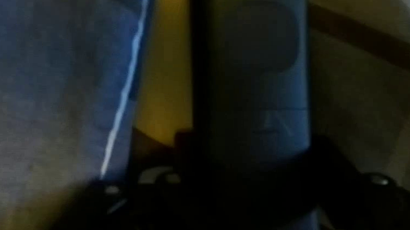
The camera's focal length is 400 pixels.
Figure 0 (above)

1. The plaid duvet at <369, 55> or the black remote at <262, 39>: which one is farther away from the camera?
The plaid duvet
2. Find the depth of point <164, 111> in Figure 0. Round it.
15 cm
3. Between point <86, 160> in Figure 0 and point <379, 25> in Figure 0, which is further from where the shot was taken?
Point <379, 25> in Figure 0
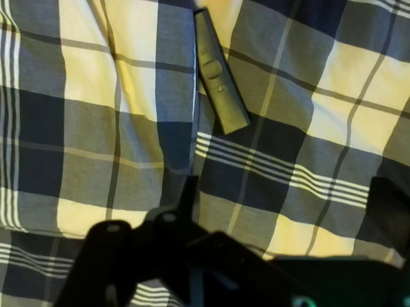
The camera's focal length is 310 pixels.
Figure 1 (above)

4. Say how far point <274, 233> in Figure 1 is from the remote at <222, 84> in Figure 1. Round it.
28 cm
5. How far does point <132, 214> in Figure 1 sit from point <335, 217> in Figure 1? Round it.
35 cm
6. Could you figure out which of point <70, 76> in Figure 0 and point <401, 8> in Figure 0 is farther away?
Point <401, 8> in Figure 0
